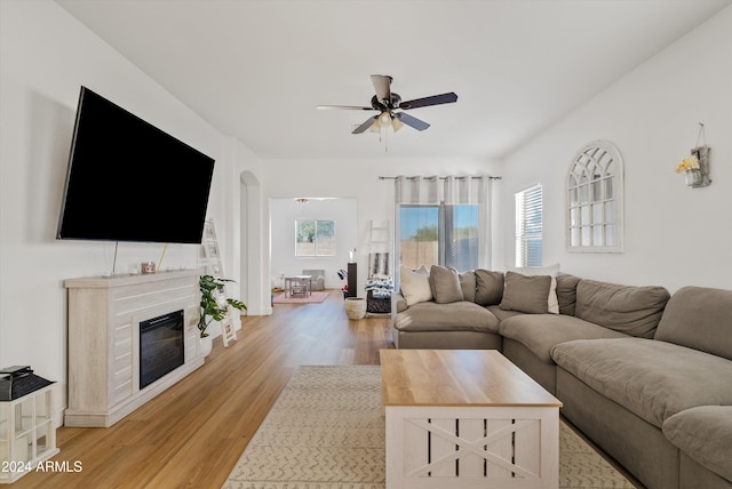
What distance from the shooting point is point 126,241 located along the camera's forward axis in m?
2.72

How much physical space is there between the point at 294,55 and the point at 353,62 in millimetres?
483

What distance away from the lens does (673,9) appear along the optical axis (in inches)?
92.7

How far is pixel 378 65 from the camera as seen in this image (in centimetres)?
305

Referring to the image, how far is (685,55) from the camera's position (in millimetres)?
2650

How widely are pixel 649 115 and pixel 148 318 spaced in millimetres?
4366

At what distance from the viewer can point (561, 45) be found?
2750 mm

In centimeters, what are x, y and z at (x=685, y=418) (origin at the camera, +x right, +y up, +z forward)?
(131, -71, 148)

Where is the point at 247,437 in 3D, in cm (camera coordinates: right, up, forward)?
(-74, -120, 227)

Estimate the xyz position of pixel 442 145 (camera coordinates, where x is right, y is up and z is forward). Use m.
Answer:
(1.18, 1.53, 5.60)

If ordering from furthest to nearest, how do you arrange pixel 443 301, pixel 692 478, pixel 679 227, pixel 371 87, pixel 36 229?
1. pixel 443 301
2. pixel 371 87
3. pixel 679 227
4. pixel 36 229
5. pixel 692 478

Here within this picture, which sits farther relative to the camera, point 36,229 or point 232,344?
point 232,344

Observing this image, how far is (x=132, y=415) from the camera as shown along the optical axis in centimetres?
256

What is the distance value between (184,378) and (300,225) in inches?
300

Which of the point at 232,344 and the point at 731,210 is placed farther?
the point at 232,344

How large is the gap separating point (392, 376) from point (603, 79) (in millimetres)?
3294

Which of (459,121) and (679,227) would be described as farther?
(459,121)

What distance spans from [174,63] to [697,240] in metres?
4.24

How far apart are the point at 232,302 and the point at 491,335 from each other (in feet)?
9.83

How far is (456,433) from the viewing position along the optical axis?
168cm

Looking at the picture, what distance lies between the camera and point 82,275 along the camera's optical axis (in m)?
2.58

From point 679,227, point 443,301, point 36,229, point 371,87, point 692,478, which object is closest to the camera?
point 692,478

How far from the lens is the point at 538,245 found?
5246 mm
